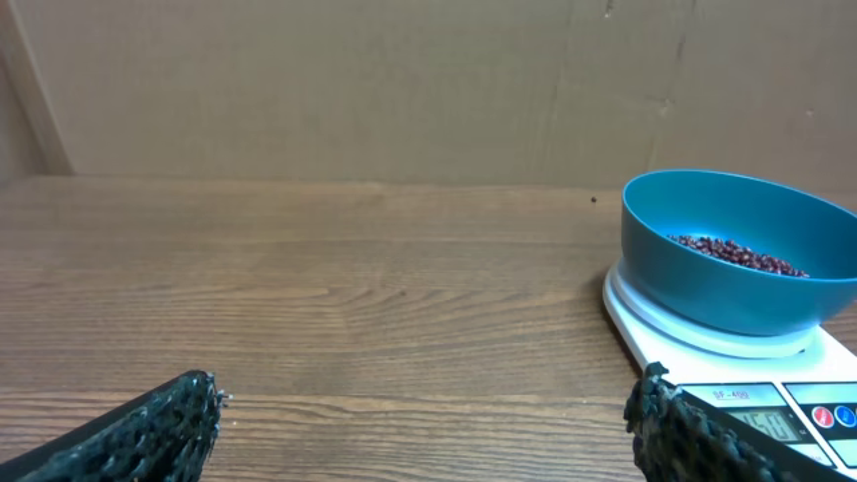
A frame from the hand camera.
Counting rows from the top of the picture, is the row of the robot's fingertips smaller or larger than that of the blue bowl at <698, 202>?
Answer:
larger
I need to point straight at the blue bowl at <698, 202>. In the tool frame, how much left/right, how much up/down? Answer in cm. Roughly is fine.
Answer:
right 25, then down 7
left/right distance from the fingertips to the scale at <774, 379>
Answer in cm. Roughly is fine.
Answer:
right 23
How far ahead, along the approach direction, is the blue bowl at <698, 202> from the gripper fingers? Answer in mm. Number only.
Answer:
302
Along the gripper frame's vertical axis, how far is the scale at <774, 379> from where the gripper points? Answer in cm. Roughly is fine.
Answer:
down 14
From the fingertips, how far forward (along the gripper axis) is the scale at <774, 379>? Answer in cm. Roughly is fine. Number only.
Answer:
15
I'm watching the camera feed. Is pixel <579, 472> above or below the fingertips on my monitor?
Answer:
below
